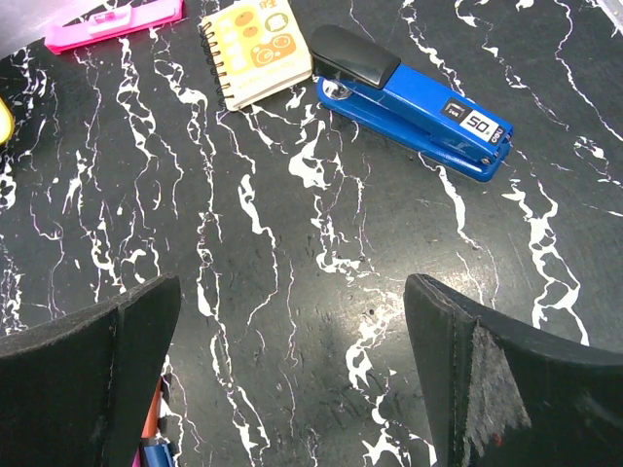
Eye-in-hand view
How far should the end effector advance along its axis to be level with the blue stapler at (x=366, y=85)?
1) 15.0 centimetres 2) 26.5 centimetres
1)

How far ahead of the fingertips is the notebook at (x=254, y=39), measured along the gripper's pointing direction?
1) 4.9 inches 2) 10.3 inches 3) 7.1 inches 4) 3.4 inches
2)

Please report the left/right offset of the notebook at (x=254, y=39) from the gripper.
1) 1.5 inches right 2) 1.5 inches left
2)

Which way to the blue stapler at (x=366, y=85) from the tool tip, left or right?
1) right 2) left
1)

